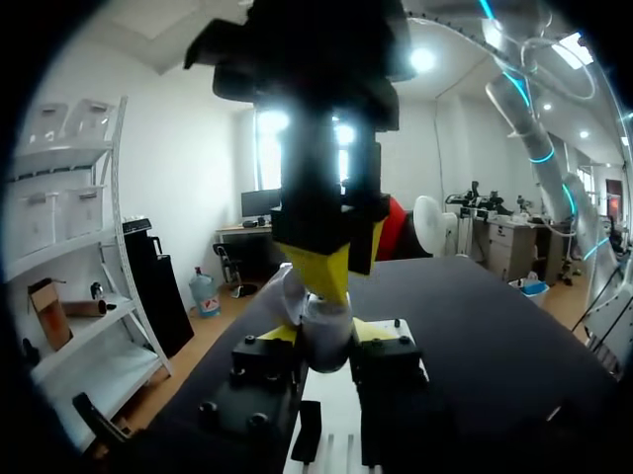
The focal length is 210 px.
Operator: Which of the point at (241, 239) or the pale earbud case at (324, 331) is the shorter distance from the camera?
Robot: The pale earbud case at (324, 331).
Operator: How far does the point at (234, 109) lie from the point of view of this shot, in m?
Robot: Approximately 2.511 m.
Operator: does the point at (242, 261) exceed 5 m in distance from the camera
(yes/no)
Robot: No.
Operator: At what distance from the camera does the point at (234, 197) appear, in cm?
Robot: Approximately 275.0 cm.
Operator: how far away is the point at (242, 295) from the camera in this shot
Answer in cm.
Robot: Approximately 214.9 cm.
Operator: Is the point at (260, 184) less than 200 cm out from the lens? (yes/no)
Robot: No.
